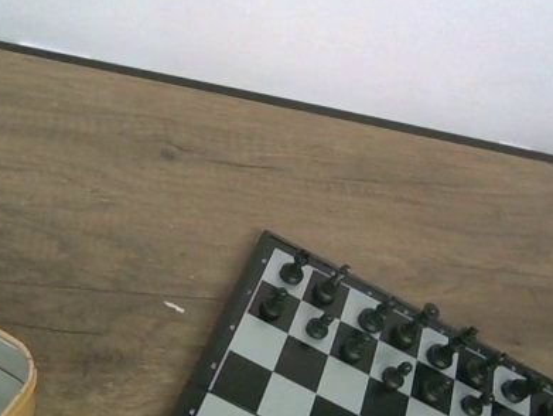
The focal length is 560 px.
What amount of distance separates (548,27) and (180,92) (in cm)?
36.8

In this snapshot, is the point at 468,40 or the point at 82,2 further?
the point at 468,40

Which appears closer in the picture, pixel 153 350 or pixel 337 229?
pixel 153 350

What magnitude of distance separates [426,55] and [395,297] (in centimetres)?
27.5

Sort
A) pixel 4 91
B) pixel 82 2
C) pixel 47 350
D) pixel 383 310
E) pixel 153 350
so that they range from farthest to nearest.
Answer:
1. pixel 82 2
2. pixel 4 91
3. pixel 383 310
4. pixel 153 350
5. pixel 47 350

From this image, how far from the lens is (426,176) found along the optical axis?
0.57 metres

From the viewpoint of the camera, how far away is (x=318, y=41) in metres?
0.55

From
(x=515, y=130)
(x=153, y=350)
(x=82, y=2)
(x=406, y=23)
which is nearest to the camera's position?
(x=153, y=350)

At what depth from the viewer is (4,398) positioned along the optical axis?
296 mm

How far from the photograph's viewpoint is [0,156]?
0.41 metres

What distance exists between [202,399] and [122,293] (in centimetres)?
9.4

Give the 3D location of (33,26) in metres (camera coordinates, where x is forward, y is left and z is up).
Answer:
(0.502, 0.218, 0.162)

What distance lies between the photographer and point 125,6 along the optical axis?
1.638ft

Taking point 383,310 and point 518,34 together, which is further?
point 518,34

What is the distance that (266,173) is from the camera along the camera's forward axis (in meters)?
0.49

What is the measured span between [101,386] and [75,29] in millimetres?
337

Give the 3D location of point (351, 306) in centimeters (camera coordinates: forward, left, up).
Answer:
(40.7, -5.5, -7.3)

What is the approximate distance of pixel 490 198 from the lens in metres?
0.58

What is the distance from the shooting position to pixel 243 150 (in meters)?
0.50

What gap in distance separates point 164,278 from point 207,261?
0.04 metres

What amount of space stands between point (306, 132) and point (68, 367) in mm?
320

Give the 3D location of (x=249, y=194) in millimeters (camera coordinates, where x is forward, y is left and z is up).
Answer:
(467, 23, 10)

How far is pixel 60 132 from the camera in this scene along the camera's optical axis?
0.44 m
